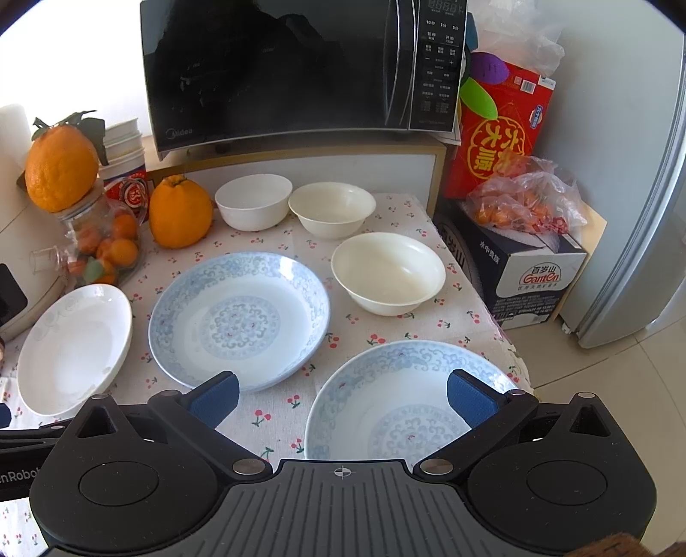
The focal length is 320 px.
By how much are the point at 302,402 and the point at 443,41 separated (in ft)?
1.569

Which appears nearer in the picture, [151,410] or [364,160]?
[151,410]

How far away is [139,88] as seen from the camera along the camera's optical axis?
45.3 cm

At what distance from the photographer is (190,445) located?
0.062m

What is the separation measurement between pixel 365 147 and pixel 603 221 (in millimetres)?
543

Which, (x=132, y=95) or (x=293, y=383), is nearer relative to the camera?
(x=293, y=383)

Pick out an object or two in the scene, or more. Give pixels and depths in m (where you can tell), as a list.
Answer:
- white bowl (254, 202)
- larger cream bowl (388, 272): 0.363 m
- blue-patterned plate (239, 318): 0.306 m

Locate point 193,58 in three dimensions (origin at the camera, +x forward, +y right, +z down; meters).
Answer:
(0.292, -0.192, -0.304)

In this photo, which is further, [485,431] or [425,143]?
[425,143]

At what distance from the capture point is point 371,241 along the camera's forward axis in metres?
0.354

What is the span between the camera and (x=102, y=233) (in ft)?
1.010

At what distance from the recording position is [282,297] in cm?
32.9

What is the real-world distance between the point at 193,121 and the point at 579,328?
90.3cm

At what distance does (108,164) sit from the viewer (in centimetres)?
30.2

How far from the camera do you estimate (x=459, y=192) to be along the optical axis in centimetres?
68.3

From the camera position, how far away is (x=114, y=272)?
32.8 cm

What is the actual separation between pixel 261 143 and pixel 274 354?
36.3cm

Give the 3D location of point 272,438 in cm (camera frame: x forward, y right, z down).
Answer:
(22.8, -5.5, 11.1)
